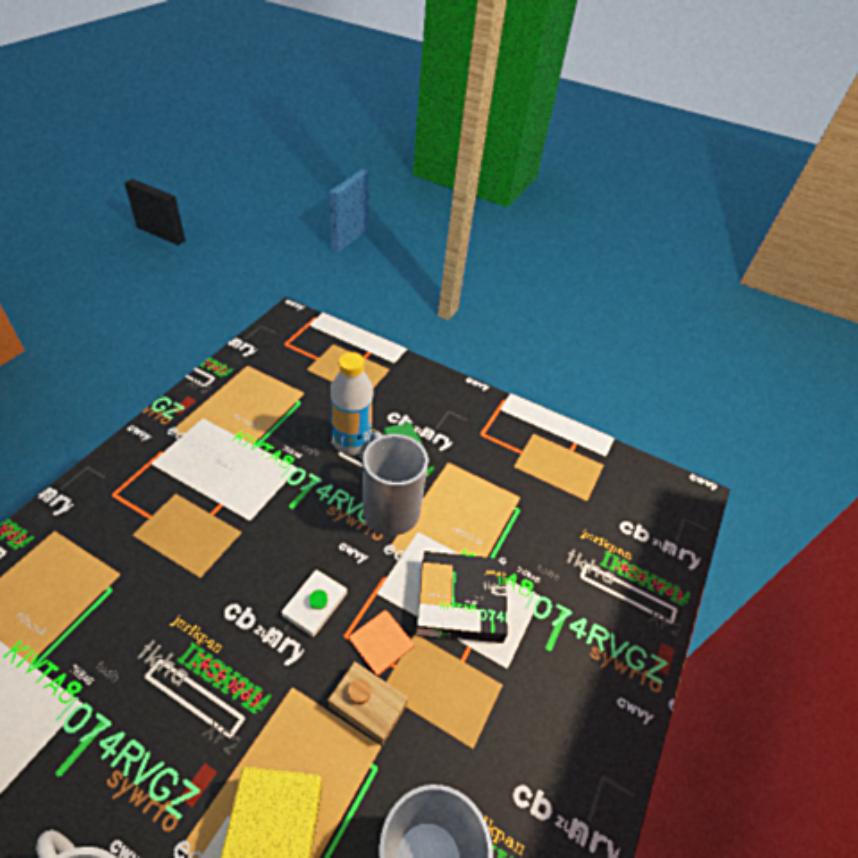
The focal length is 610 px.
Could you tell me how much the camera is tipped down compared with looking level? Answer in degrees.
48 deg.
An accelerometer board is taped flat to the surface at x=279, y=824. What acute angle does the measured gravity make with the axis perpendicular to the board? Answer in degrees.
0 deg.
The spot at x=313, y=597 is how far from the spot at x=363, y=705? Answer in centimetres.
12.7 centimetres.
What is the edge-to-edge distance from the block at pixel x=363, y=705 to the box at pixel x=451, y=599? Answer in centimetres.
6.7 centimetres.
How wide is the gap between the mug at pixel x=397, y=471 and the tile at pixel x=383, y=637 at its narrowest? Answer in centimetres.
10.0 centimetres.
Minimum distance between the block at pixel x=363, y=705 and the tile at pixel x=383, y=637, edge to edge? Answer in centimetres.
0.6 centimetres.
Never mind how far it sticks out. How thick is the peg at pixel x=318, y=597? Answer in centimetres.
2.1 centimetres.
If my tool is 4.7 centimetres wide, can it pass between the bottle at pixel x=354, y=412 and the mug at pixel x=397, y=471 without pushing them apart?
No.
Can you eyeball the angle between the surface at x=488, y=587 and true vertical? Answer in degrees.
90 deg.
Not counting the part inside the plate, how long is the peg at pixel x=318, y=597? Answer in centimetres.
0.9 centimetres.
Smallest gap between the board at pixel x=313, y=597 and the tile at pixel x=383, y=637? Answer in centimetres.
3.3 centimetres.
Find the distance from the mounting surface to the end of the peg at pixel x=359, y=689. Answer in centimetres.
1.0 centimetres.
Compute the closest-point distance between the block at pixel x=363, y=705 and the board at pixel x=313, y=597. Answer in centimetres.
5.7 centimetres.
